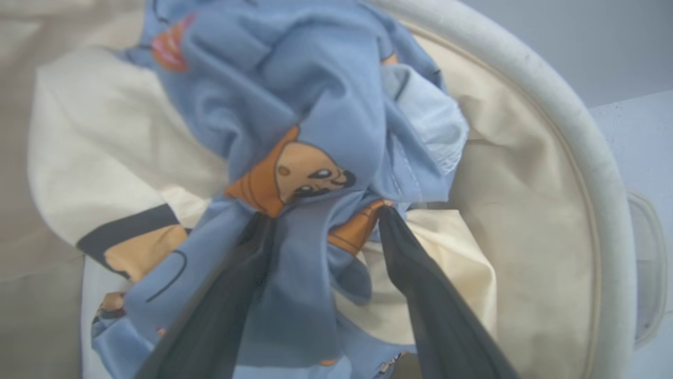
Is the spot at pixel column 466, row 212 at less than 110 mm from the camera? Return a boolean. false
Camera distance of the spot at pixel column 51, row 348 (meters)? 0.154 m
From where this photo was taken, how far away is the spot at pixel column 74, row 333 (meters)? 0.168 m
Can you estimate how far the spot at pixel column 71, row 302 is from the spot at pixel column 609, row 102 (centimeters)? 38.9 cm
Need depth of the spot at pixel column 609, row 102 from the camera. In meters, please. 0.164 m
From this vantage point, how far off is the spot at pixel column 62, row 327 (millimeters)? 161 mm
